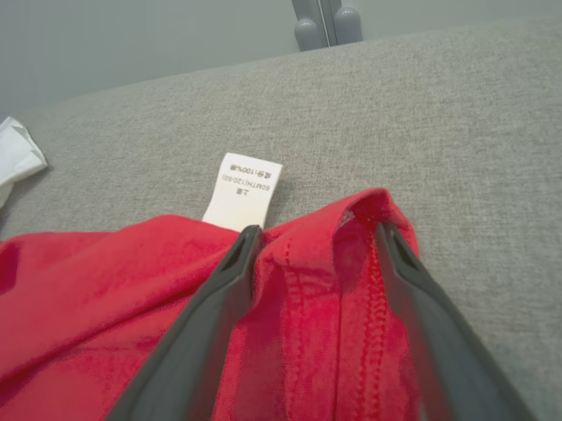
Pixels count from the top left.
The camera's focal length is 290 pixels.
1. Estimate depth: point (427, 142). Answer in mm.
Around 121 mm
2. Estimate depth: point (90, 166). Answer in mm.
Around 189 mm
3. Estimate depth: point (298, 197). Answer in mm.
Around 126 mm
